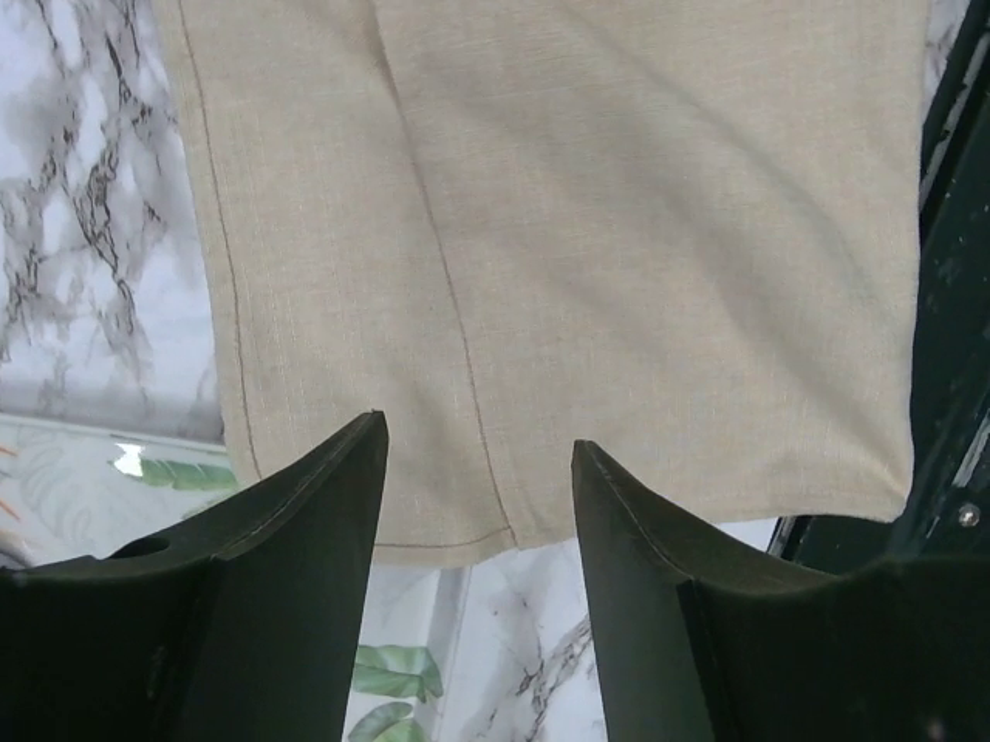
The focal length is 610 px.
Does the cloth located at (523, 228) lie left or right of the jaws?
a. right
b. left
a
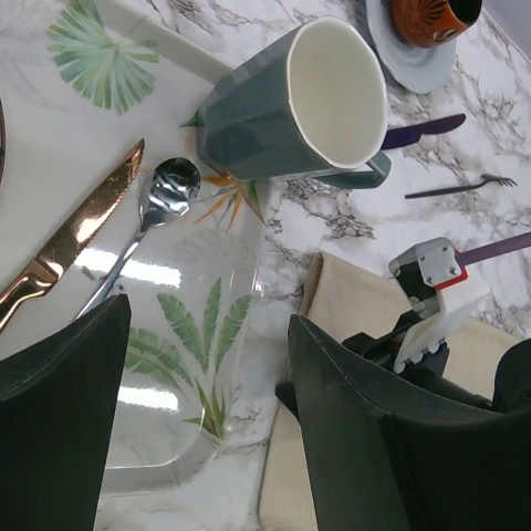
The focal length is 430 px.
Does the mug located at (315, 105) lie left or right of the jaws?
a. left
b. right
b
